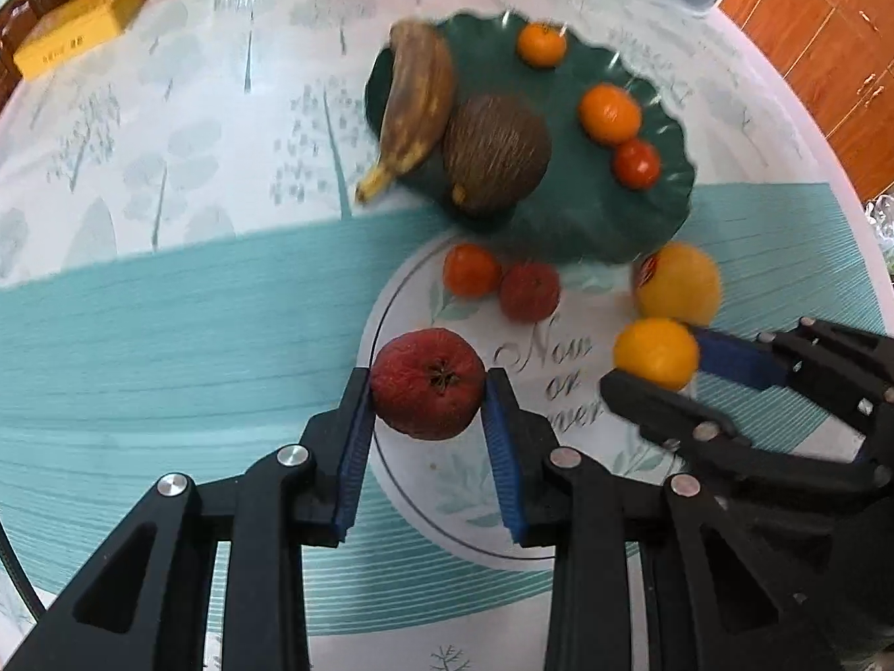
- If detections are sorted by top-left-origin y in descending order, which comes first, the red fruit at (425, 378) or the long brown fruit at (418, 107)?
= the red fruit
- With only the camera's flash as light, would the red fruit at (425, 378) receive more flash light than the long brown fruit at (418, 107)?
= yes
